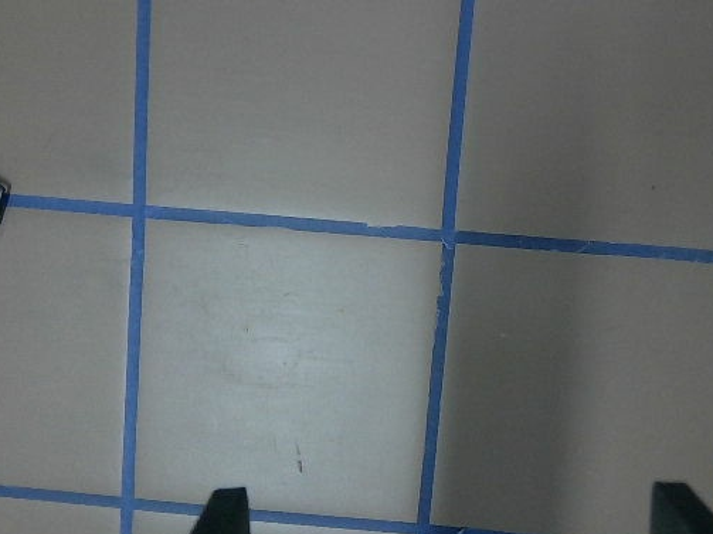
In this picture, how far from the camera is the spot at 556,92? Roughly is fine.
484mm

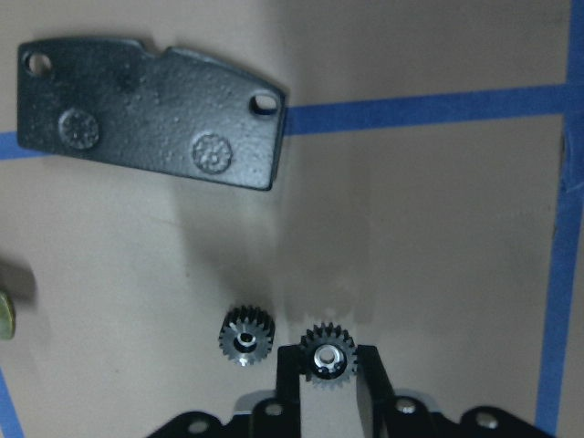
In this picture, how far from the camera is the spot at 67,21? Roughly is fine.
143mm

